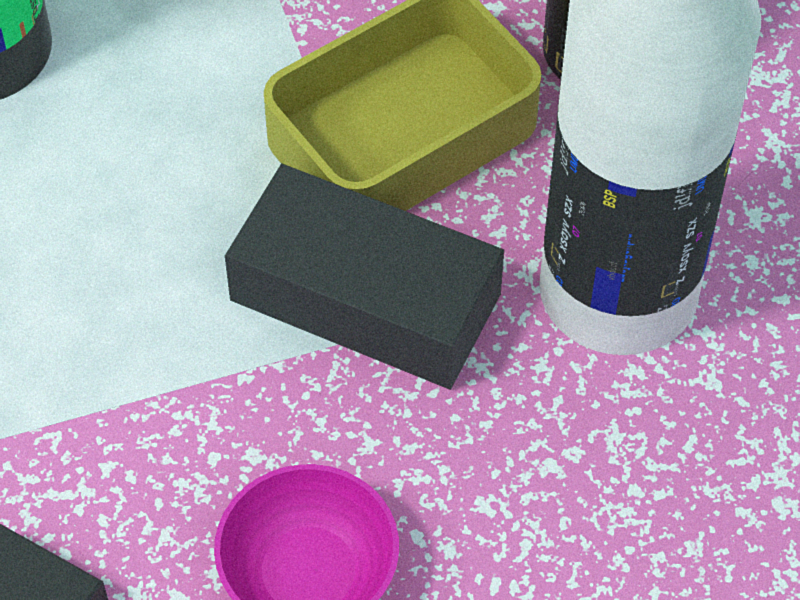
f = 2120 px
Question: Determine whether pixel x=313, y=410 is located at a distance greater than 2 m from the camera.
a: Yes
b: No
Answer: b

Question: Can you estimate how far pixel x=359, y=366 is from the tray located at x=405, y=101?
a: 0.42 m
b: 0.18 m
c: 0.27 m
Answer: b

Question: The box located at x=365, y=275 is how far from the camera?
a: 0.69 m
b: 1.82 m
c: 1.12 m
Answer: c

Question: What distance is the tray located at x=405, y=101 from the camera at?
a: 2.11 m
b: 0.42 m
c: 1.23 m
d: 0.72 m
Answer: c

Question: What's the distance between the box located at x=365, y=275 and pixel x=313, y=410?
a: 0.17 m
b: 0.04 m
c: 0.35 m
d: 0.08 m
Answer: d

